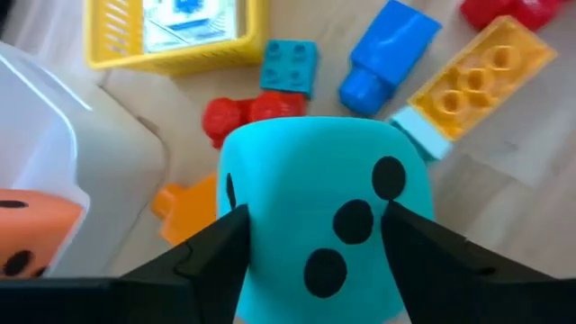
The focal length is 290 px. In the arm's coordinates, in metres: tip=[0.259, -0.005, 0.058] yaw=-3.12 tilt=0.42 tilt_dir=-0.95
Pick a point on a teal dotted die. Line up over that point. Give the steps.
Teal dotted die: at (319, 207)
Spot straight below the gripper: (317, 215)
Error right in the picture ≈ 0.004 m
Error up in the picture ≈ 0.006 m
Picture right, in the arm's axes = (cos(yaw), sin(yaw)) = (cos(-3.12), sin(-3.12)) = (-1.000, -0.022)
Picture up, in the arm's axes = (-sin(yaw), cos(yaw)) = (0.022, -1.000)
Move = error right × picture right + error up × picture up = 0.004 × (-1.000, -0.022) + 0.006 × (0.022, -1.000) = (-0.004, -0.006) m
Goal = tip + move = (0.259, -0.005) + (-0.004, -0.006) = (0.255, -0.011) m
Length of the move = √((-0.004)² + (-0.006)²) = 0.007 m
Lined up already (within 0.02 m)? 0.007 < 0.02, so yes
